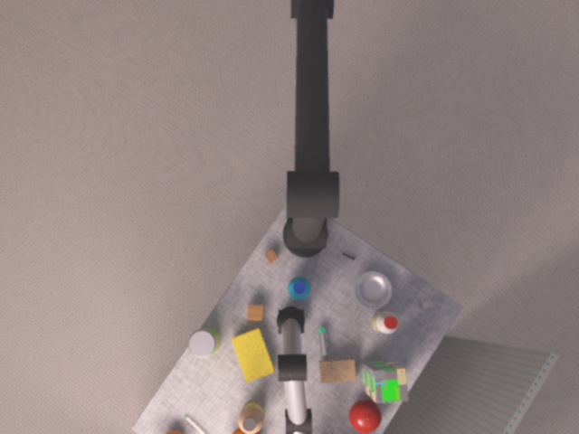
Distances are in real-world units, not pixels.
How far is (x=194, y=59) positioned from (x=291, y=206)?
1697mm

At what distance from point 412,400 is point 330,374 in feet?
3.036

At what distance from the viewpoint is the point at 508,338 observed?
247.9 cm

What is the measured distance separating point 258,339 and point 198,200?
1.119 m

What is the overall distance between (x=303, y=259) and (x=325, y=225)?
17.1 cm

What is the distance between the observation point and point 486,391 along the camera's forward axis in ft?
5.591

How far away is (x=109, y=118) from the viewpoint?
260.4 centimetres

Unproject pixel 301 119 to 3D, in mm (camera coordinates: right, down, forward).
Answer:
(23, -186, 1211)

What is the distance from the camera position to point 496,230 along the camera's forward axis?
2542 mm

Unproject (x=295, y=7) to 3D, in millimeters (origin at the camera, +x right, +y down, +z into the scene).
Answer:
(13, -456, 1376)

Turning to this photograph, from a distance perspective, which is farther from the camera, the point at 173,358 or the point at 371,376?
the point at 173,358

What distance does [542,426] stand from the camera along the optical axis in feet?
7.973

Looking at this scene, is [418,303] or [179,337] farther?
[179,337]

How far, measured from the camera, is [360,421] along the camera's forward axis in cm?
148.2

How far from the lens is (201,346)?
145.5 cm

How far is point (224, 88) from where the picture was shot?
2626mm

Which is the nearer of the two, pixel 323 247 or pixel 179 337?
pixel 323 247
